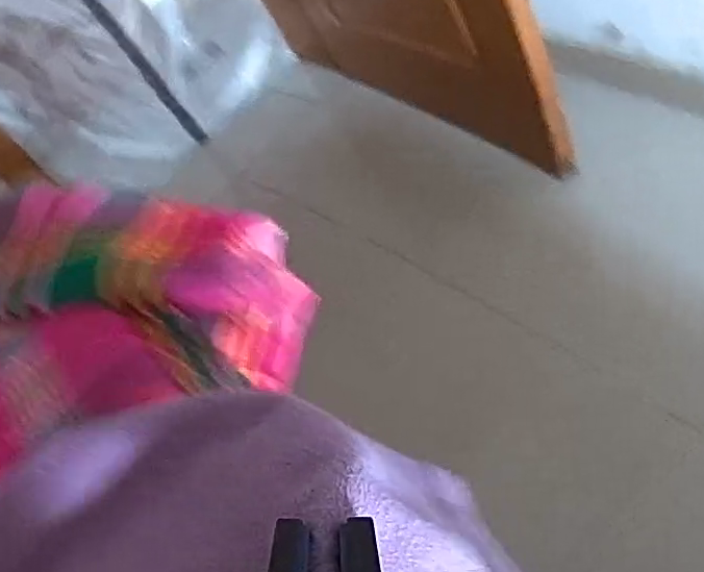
- Work out how far the spot at pixel <397, 241> is from the camera's viewpoint. (in feet)
- I'd say 4.0 feet.
- Ranking the spot at pixel <33, 207> and the spot at pixel <618, 91> by distance from the camera, which comes out farther?
- I think the spot at pixel <618, 91>.
- how far away is the spot at pixel <245, 517> from the camera in this shot
(in feet)
- Maybe 0.5 feet.
- Tell me how far it is between the spot at pixel <397, 241> and the spot at pixel <617, 68>. (in feet)
- Approximately 1.9 feet.
- dist the spot at pixel <64, 26> to the spot at pixel <315, 242>, in feet?
- Somewhere around 2.8 feet.
- Please report the distance between the lens and the spot at pixel <617, 68>. (in feet)
- Roughly 3.9 feet.
